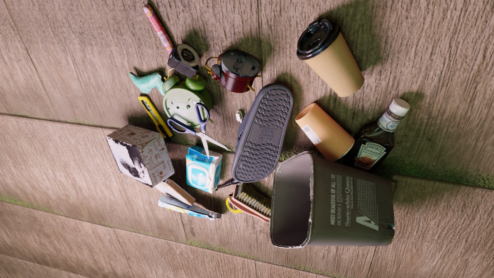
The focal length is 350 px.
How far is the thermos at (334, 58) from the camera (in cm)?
67.7
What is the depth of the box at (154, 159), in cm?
100.1
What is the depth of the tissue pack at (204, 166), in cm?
99.0
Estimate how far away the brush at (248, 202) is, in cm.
101.3
